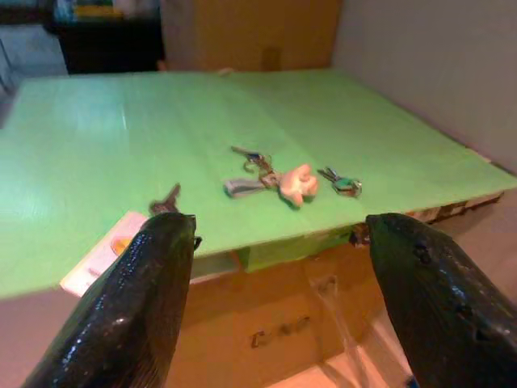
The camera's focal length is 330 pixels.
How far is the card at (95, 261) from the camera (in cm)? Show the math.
Actual size ~ 8.9 cm
Edge pixels: (67, 291), (142, 214)
Size in the image = sqrt((142 - 67)**2 + (291 - 214)**2) = 107 px
Distance from the camera = focal length * actual size / size in the image = 330 * 8.9 / 107 = 27.4 cm
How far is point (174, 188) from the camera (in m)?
0.335
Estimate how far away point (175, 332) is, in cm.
8.0
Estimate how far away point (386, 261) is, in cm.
8.8
